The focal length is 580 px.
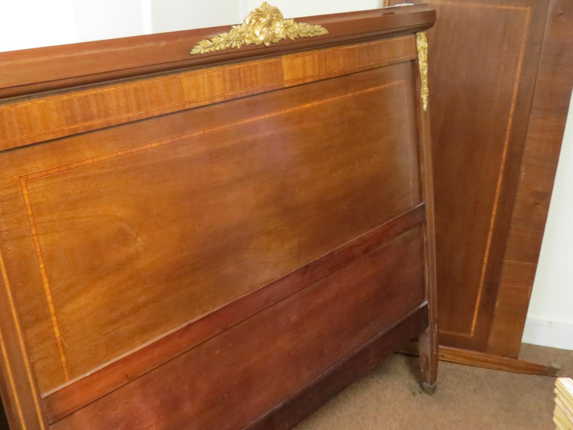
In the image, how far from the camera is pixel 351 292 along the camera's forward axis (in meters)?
1.60

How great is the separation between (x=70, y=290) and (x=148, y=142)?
0.29m

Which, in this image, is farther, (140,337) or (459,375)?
(459,375)

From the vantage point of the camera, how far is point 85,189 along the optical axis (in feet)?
3.14

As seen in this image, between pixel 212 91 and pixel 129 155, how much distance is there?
0.22 m

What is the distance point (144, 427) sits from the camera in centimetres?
113

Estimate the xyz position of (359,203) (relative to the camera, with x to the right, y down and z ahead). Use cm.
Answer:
(20, -3, 156)

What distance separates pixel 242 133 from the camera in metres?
1.21

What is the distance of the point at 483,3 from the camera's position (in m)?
1.77

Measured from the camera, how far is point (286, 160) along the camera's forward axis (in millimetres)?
1322

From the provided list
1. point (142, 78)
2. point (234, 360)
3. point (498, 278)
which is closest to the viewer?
point (142, 78)

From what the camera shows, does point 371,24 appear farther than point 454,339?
No

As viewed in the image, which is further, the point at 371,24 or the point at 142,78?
the point at 371,24

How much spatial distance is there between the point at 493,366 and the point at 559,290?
1.32 feet

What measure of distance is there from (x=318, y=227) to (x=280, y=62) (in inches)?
16.7

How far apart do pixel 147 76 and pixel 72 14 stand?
0.78ft

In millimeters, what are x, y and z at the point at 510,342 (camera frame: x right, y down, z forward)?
(816, 463, 2151)

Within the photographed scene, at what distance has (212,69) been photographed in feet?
3.63

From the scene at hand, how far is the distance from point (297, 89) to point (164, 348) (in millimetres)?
634

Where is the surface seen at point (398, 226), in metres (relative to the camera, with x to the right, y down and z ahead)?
(0.33, 0.03, 1.69)

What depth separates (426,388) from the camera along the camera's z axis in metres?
2.03

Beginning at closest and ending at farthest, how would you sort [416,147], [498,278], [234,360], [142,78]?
1. [142,78]
2. [234,360]
3. [416,147]
4. [498,278]

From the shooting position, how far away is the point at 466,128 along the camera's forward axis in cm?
191
